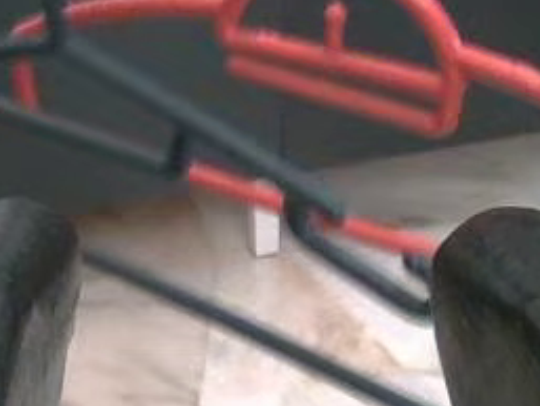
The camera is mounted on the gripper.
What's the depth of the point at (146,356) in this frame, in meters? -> 1.091 meters.
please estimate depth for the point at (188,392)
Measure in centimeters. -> 104.7 centimeters.
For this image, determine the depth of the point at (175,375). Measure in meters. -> 1.067 meters.
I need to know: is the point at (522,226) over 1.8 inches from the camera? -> Yes.
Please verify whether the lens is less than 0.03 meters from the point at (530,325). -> No.
